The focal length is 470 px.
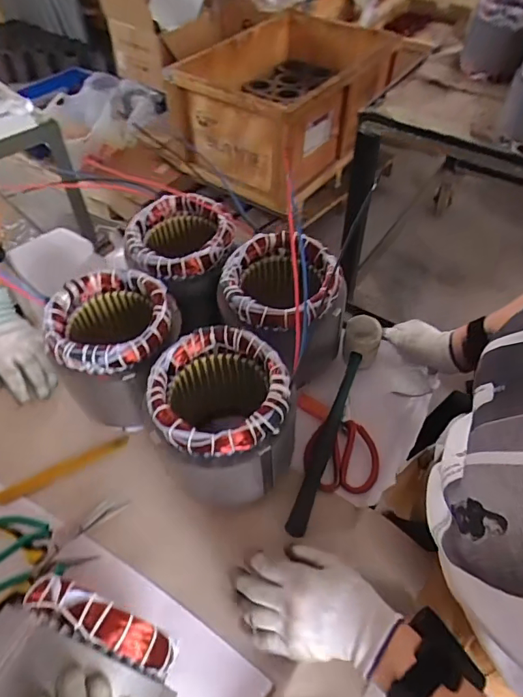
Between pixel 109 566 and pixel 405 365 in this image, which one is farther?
pixel 405 365

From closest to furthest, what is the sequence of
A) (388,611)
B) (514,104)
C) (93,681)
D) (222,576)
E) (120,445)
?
(93,681), (388,611), (222,576), (120,445), (514,104)

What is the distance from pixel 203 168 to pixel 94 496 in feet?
6.842

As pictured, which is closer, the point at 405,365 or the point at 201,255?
the point at 201,255

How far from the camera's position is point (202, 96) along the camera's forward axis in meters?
2.263

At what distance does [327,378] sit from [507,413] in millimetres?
362

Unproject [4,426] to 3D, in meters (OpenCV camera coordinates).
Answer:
(-0.349, 0.106, 0.633)

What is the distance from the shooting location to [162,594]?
0.489m

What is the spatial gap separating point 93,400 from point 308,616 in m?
0.353

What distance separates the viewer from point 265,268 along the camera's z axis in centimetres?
61.8

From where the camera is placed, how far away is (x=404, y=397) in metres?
0.623

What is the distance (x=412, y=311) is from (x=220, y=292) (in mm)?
1638

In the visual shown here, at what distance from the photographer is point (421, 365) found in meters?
0.639

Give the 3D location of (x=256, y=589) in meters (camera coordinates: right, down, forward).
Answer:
(-0.005, 0.227, 0.437)

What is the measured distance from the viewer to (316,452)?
0.566 metres

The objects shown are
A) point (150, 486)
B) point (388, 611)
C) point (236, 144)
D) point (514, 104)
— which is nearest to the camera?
point (388, 611)

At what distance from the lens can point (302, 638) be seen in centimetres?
39.8

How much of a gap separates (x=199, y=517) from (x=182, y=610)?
3.59 inches

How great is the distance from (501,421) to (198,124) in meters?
2.379

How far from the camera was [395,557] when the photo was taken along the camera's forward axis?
489mm

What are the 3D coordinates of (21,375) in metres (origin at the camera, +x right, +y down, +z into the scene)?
(-0.326, 0.037, 0.631)

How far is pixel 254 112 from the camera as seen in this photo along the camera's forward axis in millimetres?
2183

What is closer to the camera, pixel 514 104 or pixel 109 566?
pixel 109 566
